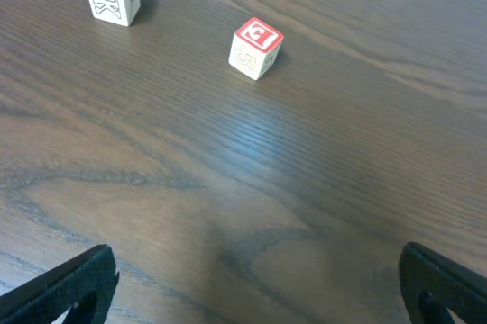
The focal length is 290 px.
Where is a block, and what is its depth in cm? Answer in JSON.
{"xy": [258, 39], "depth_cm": 22.1}
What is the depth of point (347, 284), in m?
0.186
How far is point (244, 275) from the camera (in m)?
0.175
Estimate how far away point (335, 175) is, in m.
0.219
